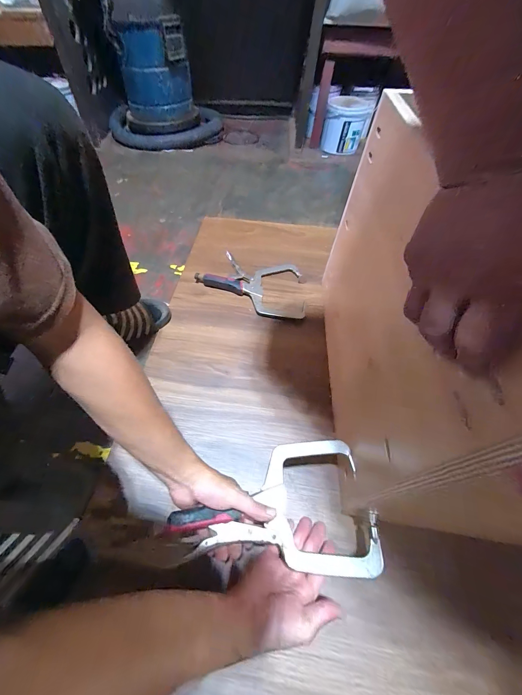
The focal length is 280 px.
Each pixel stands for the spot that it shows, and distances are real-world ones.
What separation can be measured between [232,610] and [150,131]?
1.835 m

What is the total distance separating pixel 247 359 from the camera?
0.642 metres

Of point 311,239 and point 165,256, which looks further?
point 311,239

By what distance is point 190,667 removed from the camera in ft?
1.019

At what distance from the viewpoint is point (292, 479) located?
20.47 inches

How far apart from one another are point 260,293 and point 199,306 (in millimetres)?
165

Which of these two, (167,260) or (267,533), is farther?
(167,260)

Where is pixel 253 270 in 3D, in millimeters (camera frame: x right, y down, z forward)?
(-27, -233, 793)

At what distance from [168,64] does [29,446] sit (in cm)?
160.7

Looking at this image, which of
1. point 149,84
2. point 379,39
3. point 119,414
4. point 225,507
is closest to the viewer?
point 119,414

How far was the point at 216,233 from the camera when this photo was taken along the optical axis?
35.38 inches

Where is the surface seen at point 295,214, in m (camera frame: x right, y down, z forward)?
(0.123, -0.522, 1.049)

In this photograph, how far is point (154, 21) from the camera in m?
1.009

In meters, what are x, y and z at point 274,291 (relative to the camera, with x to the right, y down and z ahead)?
(0.029, -0.162, 0.766)

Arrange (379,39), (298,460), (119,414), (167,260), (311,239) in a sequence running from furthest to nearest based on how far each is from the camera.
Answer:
(379,39), (311,239), (167,260), (298,460), (119,414)

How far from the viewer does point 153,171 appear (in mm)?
1190

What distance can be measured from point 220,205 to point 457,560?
1.167 m

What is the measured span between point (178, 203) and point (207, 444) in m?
0.893

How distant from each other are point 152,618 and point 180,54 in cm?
179.5

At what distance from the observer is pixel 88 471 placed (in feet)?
1.672

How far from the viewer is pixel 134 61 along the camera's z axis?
1.131m

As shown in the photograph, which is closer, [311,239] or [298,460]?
[298,460]

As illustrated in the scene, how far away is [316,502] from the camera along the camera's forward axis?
506 mm
